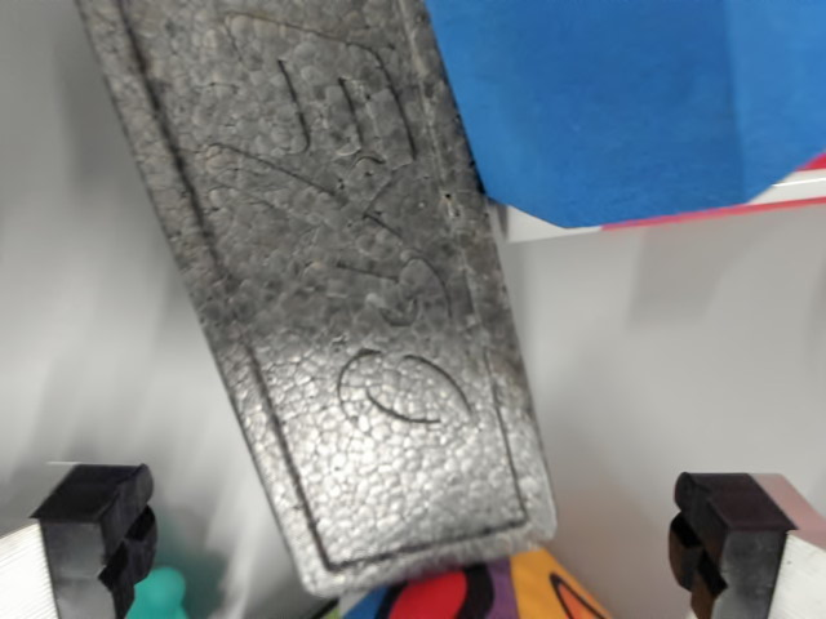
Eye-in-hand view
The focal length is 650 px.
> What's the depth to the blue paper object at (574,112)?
3.1in
